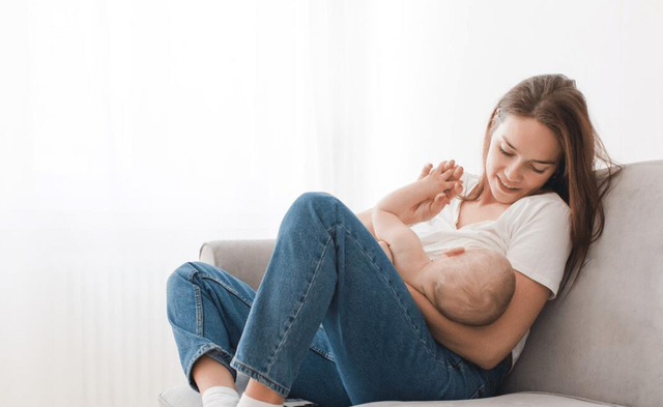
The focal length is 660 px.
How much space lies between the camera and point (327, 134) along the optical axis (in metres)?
3.14

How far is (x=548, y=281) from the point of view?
1289 millimetres

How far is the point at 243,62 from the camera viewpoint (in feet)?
9.49

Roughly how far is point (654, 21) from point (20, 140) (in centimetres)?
217

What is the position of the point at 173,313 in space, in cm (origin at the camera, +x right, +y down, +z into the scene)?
(-35, 24, 145)

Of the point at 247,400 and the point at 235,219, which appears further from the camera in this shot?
the point at 235,219

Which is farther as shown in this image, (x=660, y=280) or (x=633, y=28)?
(x=633, y=28)

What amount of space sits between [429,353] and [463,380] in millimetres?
105

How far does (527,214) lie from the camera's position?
141cm

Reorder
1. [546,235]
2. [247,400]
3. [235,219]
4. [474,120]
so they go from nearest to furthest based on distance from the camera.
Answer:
[247,400] < [546,235] < [474,120] < [235,219]

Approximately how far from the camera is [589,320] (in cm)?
126

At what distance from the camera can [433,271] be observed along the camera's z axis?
4.28ft

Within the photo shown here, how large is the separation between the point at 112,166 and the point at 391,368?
1795 millimetres

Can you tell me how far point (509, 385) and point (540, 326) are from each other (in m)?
0.15

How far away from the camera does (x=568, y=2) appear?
191 cm

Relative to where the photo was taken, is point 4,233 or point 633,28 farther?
point 4,233

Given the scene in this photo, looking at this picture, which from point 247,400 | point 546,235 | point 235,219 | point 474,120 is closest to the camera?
point 247,400

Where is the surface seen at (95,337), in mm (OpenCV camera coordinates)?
(-937, 531, 2631)

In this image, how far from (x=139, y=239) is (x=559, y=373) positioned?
1890 mm

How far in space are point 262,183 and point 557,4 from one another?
148cm

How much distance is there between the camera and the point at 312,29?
3061mm

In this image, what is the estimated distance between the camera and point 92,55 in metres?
2.60

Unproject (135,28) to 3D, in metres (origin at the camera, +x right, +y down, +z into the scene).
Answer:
(-0.79, -0.71, 2.67)
